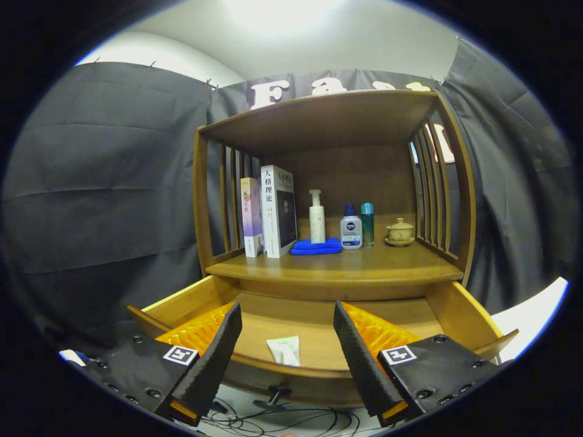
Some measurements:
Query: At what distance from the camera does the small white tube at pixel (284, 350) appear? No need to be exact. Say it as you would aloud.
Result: twenty-five centimetres
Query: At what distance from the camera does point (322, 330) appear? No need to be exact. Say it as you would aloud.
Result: thirty-two centimetres
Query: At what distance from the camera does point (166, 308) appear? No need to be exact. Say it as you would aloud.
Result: twenty-seven centimetres
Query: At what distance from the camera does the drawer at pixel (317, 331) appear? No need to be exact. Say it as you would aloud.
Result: thirty-two centimetres
